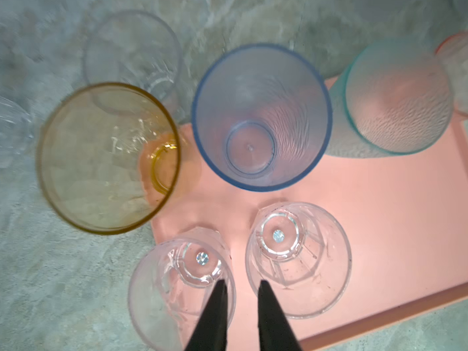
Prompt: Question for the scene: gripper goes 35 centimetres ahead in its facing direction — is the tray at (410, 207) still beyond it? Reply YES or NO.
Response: NO.

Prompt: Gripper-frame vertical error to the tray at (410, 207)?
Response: You'd move 8.1 centimetres down.

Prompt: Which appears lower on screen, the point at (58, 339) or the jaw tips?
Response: In the image, the point at (58, 339) appears lower than the jaw tips.

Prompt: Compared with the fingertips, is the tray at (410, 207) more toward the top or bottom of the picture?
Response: The tray at (410, 207) is nearer the top of the picture than the fingertips.

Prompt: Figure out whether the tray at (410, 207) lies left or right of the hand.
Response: The answer is right.

